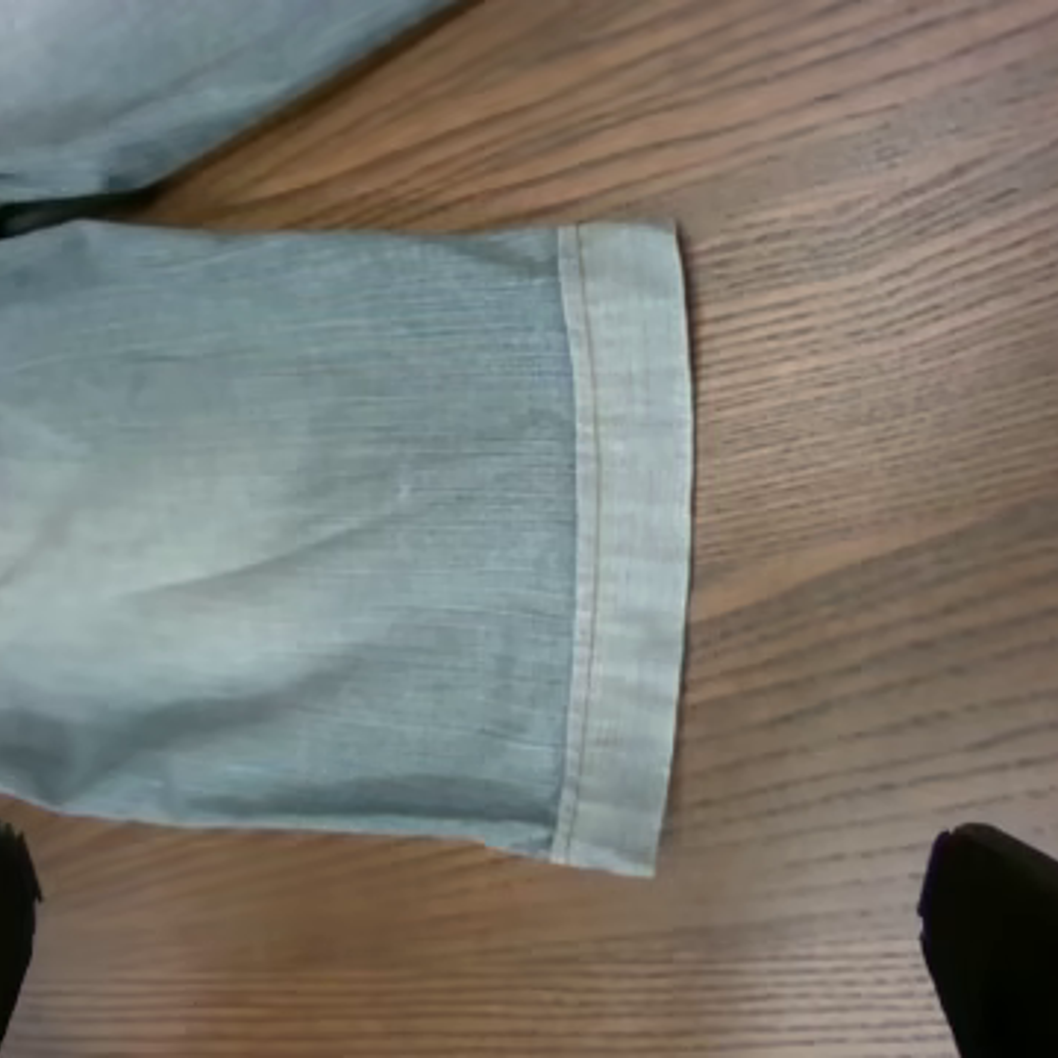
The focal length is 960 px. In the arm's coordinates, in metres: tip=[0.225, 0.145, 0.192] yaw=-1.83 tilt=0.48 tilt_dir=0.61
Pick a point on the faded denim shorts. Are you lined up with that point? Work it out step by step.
Faded denim shorts: pixel (168, 524)
Where the gripper would land: (737, 565)
Error right in the image ≈ -0.212 m
Error up in the image ≈ 0.001 m
Image right, in the arm's axes = (cos(yaw), sin(yaw)) = (cos(-1.83), sin(-1.83)) = (-0.256, -0.967)
Image up, in the arm's axes = (-sin(yaw), cos(yaw)) = (0.967, -0.256)
Move = error right × image right + error up × image up = -0.212 × (-0.256, -0.967) + 0.001 × (0.967, -0.256) = (0.055, 0.205) m
New position = tip + move = (0.225, 0.145) + (0.055, 0.205) = (0.280, 0.350) m
Length of the move = √(0.055² + 0.205²) = 0.212 m
Lined up (within 0.02 m)? 0.212 ≥ 0.02, so no
